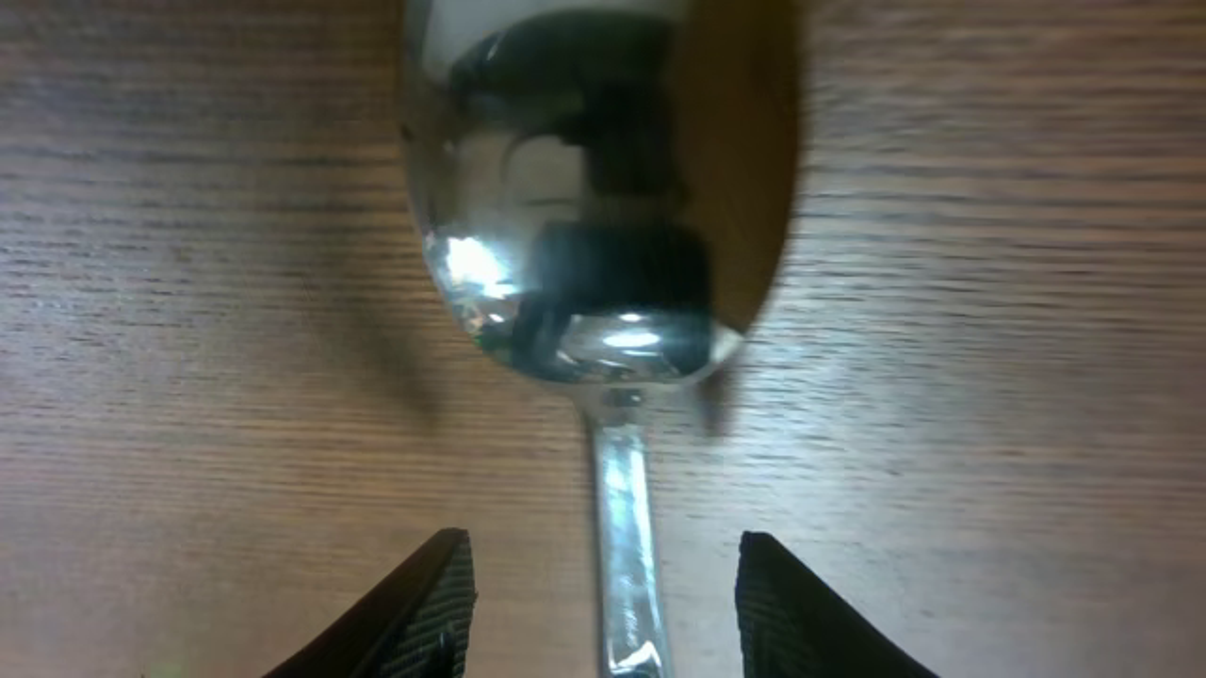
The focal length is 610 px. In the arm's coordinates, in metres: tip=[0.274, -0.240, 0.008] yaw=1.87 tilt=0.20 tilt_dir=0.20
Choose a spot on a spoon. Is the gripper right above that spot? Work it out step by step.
Spoon: pixel (600, 110)
Where the gripper would land: (599, 471)
Offset right in the picture ~ 0.000 m
Offset up in the picture ~ 0.064 m
Picture right, in the arm's axes = (cos(yaw), sin(yaw)) = (cos(1.87), sin(1.87)) = (-0.295, 0.956)
Picture up, in the arm's axes = (-sin(yaw), cos(yaw)) = (-0.956, -0.295)
Move = offset right * picture right + offset up * picture up = 0.000 * (-0.295, 0.956) + 0.064 * (-0.956, -0.295) = (-0.061, -0.019) m
Target = tip + move = (0.274, -0.240) + (-0.061, -0.019) = (0.213, -0.259) m
Length of the move = sqrt((-0.061)**2 + (-0.019)**2) = 0.064 m
Lined up (within 0.02 m)? 0.064 >= 0.02, so no
